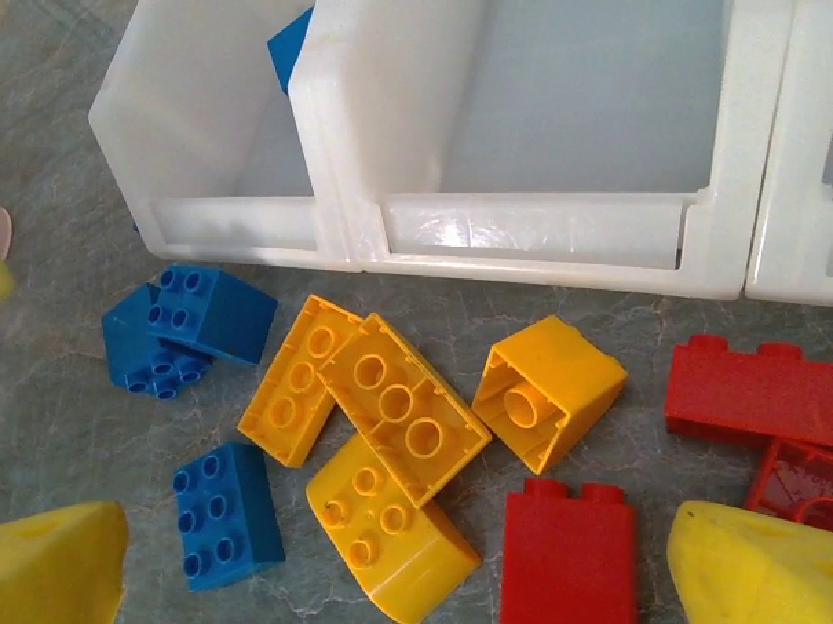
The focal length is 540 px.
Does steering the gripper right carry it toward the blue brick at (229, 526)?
no
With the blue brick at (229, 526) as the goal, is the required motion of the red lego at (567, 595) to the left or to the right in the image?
left
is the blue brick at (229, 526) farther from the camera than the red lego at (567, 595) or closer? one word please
farther
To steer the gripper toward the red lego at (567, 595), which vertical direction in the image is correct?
down
